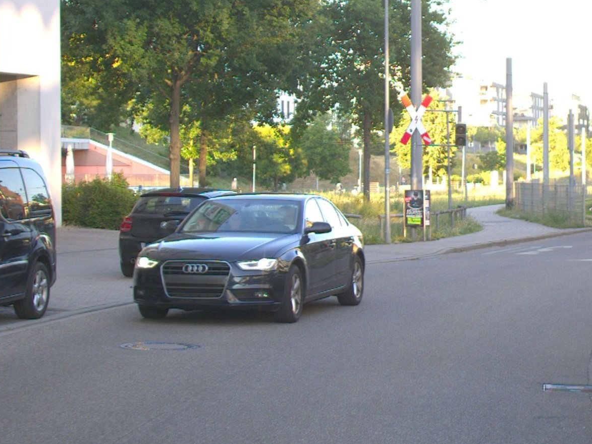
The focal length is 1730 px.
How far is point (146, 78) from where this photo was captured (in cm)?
5089

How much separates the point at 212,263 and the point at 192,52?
30.2 metres

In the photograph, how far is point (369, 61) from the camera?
62642 millimetres

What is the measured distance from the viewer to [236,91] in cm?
5247

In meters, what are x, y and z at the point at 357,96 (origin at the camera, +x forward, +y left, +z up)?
(61.84, -2.20, 4.49)

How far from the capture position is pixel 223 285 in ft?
62.4

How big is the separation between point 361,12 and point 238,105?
1213 centimetres

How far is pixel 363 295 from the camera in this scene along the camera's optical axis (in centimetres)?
2192

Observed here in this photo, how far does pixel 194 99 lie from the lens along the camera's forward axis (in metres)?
51.8

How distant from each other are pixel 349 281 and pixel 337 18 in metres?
31.9

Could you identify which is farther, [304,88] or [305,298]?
[304,88]

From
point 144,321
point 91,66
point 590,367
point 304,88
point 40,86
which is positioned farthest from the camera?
point 304,88

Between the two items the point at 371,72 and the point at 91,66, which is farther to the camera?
the point at 371,72

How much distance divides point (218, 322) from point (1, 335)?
264cm

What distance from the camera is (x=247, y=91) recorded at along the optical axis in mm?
52281

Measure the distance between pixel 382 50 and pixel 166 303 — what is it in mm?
44378

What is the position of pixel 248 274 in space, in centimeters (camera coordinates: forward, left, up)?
(1871, 52, -57)

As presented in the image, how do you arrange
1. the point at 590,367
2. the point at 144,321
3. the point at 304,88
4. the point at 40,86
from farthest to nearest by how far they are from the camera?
the point at 304,88
the point at 40,86
the point at 144,321
the point at 590,367

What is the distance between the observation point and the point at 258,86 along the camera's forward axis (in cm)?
5234

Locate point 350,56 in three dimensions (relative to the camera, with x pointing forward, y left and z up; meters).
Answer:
(64.22, -2.01, 6.11)

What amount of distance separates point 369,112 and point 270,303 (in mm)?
44948

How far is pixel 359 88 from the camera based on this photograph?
6211 centimetres
